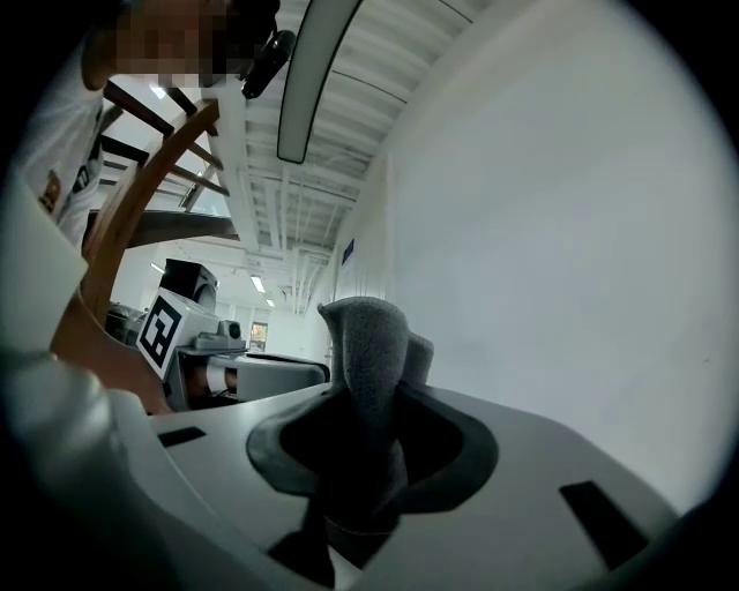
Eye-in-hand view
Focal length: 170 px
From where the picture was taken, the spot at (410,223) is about 59.3 centimeters away.
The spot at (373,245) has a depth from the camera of 90.3 centimeters.
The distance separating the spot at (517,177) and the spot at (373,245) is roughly 71.7 centimeters.
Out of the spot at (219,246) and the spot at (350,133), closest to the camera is the spot at (350,133).
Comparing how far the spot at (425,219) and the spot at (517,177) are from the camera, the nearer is the spot at (517,177).
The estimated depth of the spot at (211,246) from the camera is 240.5 centimeters.
